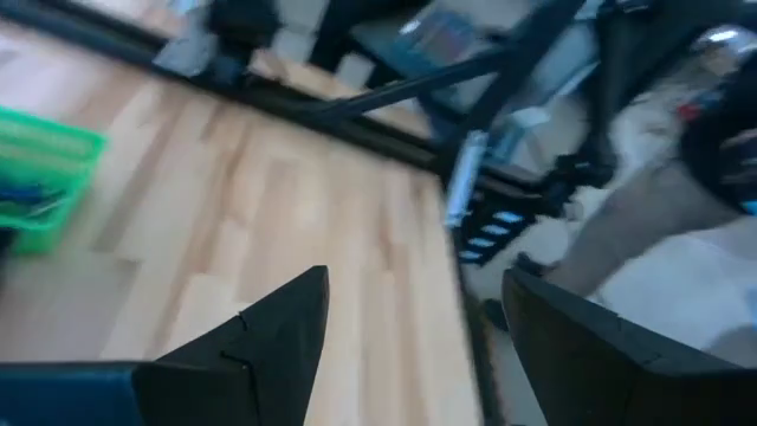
Input: Project the fingertip-to-green tray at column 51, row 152 vector onto the approach axis: how long is it (meters)? No need to be exact.
Output: 0.26 metres
Input: What is the lateral distance, with direction, from the gripper tips to the green tray (meters)? No need to be exact.
Output: left by 0.32 metres
